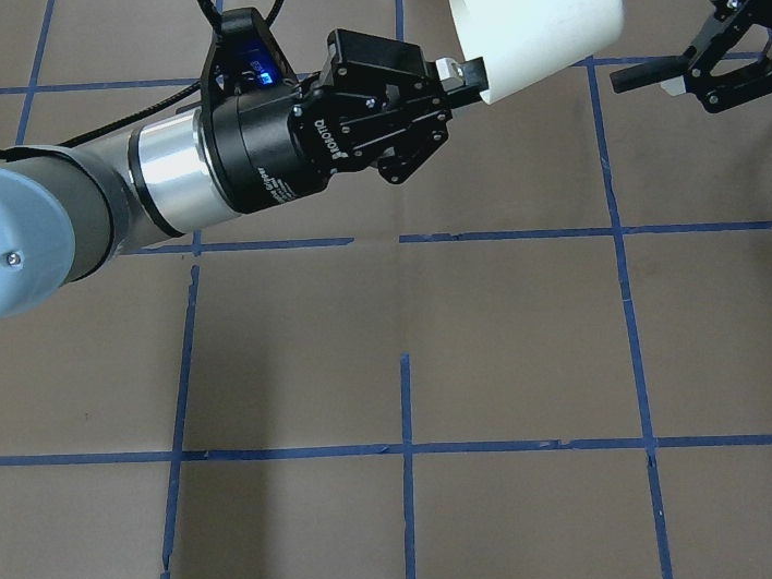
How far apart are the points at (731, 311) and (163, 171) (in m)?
0.638
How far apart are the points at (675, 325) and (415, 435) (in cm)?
30.7
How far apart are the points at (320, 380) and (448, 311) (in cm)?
15.9
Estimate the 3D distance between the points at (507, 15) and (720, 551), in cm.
58.4
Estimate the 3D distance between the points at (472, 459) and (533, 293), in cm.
19.4
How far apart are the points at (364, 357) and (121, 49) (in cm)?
55.0
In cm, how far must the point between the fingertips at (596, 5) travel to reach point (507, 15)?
6.0
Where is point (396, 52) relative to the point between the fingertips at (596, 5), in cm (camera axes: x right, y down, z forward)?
-11.3, 2.1, 2.1
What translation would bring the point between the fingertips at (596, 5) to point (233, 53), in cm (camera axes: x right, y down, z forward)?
-22.0, 0.6, 7.9
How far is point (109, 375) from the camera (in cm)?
83.4
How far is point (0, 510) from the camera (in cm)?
77.8
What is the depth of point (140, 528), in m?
0.768
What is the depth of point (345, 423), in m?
0.799
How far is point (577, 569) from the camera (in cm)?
73.2
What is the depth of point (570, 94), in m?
0.950
